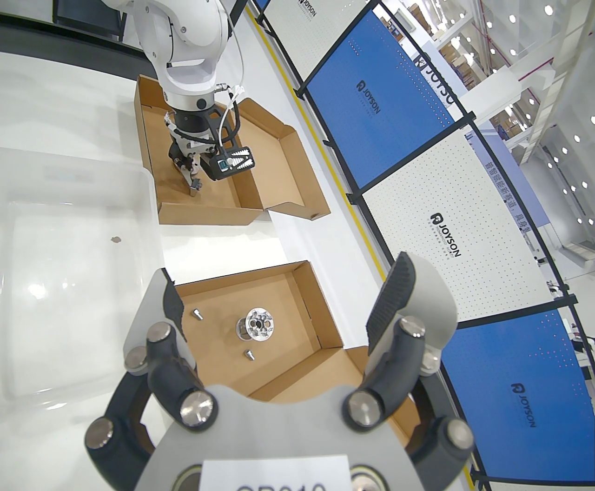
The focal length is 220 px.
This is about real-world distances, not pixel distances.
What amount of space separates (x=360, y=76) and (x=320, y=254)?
1810mm

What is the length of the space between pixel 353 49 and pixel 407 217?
174.2cm

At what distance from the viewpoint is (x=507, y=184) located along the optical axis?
5.008ft

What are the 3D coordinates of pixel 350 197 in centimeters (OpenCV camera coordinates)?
(58.3, -47.0, 221.9)

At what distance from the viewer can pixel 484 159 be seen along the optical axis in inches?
62.42

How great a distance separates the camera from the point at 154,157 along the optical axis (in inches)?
17.37

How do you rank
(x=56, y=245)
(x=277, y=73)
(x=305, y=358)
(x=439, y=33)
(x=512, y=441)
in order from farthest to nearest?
(x=439, y=33)
(x=277, y=73)
(x=512, y=441)
(x=305, y=358)
(x=56, y=245)

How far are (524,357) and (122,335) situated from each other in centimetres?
234.7

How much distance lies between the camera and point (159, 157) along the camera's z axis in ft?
1.470

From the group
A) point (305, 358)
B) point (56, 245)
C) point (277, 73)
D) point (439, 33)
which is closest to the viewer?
point (56, 245)

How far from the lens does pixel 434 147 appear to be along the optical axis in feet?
5.717

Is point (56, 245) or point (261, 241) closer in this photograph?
point (56, 245)

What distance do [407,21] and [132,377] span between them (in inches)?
145.18

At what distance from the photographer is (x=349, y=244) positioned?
6.354 ft

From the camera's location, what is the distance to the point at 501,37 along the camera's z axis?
90.25 inches

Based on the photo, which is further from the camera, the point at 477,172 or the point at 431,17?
the point at 431,17

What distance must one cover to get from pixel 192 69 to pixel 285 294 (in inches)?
17.22

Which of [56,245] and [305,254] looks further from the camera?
[305,254]

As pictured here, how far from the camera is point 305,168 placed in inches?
25.93

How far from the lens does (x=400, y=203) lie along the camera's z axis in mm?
1916

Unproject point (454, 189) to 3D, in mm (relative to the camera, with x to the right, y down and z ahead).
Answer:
(1283, -442, 1686)

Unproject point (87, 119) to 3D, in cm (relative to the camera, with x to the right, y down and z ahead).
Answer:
(-37.6, -23.4, 38.0)

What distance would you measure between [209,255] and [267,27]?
3.510m
